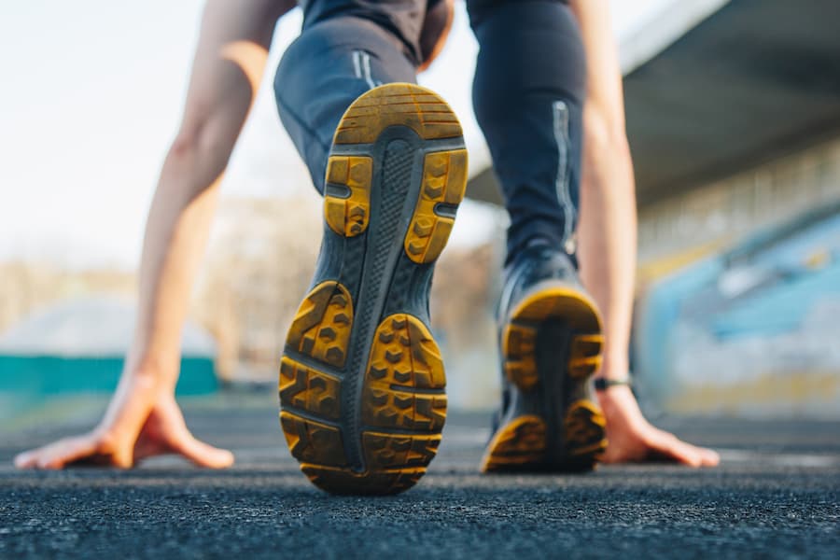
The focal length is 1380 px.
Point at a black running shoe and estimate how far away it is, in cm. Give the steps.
Pixel: (375, 300)
Endpoints: (347, 493), (406, 84)
Size in the image = sqrt((406 - 347)**2 + (493 - 84)**2) = 413 px
True size ~ 27.5 cm
Distance from the camera = focal length * true size / size in the image = 1380 * 27.5 / 413 = 91.9 cm
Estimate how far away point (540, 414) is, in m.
1.10
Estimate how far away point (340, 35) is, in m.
1.02
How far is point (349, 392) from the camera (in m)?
0.91
